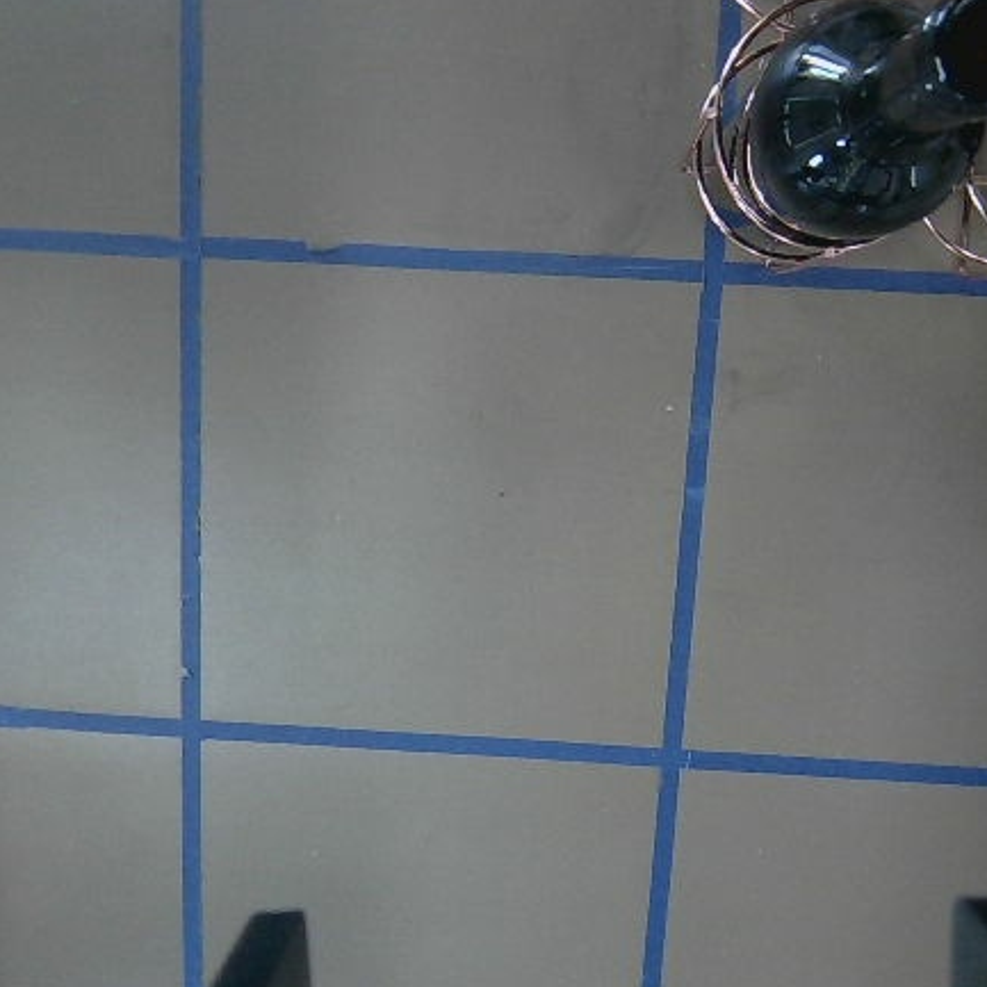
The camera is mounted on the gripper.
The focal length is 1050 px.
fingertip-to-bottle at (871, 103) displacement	right: 75 millimetres / up: 163 millimetres / forward: 136 millimetres
